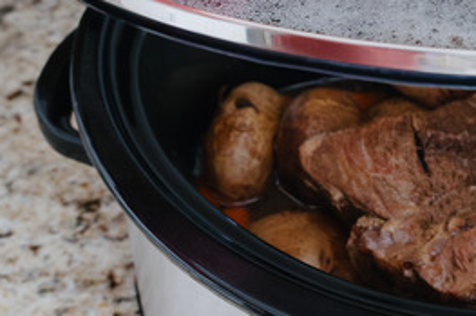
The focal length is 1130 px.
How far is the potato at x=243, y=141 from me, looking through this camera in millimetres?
560 mm
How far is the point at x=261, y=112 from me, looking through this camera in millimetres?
572 mm
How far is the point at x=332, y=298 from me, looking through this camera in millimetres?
408 mm
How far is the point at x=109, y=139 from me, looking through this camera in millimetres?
465 mm
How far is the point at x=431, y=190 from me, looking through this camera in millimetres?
522 mm
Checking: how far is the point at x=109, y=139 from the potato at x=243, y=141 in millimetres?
104 mm
